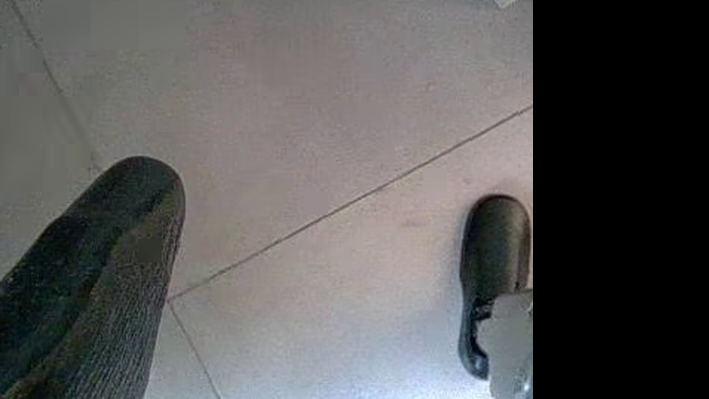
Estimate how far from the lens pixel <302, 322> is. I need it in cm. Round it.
66 cm

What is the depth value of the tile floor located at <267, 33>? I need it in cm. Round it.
64 cm

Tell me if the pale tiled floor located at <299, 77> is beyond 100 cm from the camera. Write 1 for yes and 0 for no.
0

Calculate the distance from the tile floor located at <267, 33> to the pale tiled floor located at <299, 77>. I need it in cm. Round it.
6 cm

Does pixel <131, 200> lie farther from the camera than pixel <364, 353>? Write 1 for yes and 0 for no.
0

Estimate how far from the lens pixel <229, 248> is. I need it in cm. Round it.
67 cm

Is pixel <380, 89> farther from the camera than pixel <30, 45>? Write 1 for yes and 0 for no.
0

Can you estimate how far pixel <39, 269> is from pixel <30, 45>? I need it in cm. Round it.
71 cm

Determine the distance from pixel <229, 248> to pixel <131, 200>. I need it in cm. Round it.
58 cm

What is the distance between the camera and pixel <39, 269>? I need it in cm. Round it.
7 cm

